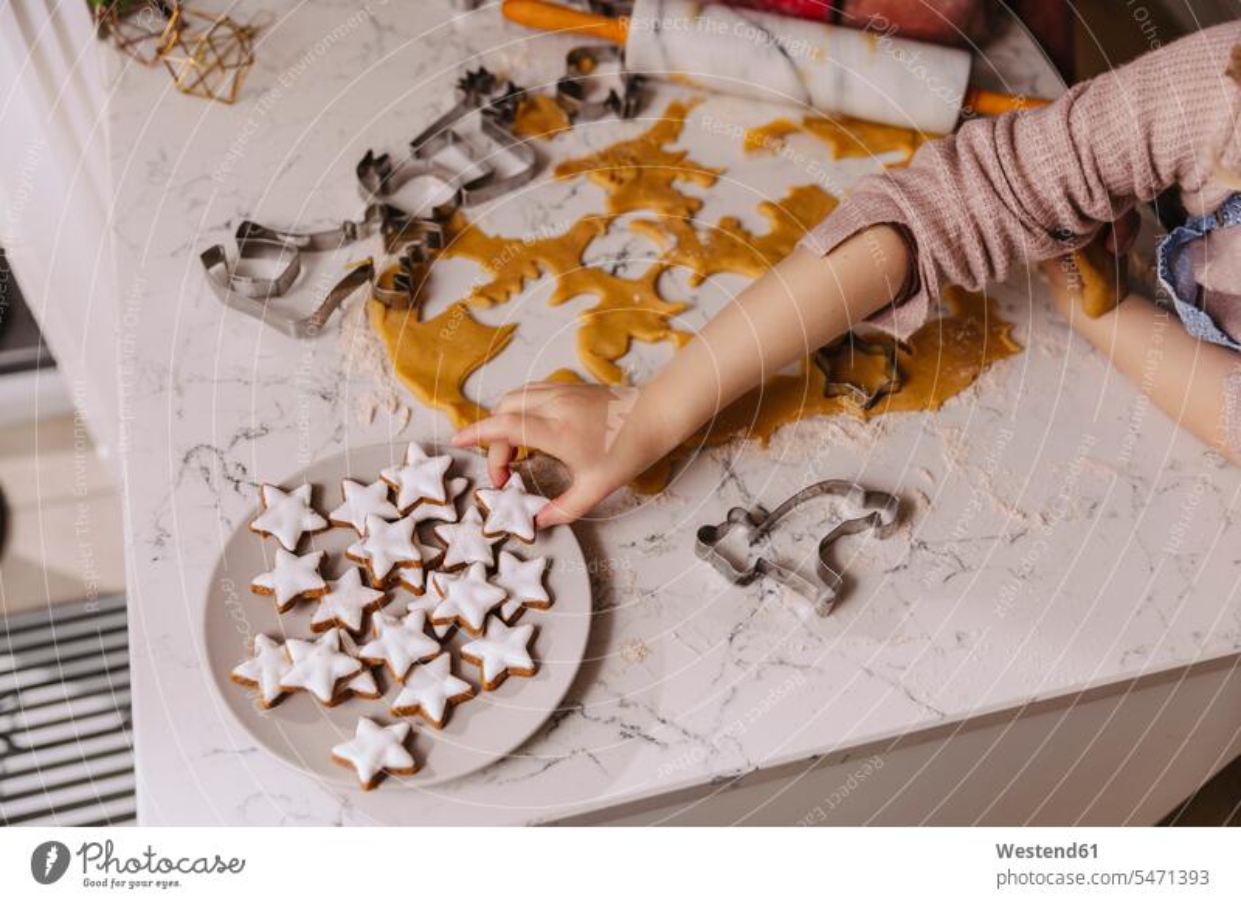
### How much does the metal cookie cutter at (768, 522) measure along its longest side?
4.6 inches

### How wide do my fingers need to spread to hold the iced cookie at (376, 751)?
1.7 inches

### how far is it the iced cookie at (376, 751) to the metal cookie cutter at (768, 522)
10.2 inches

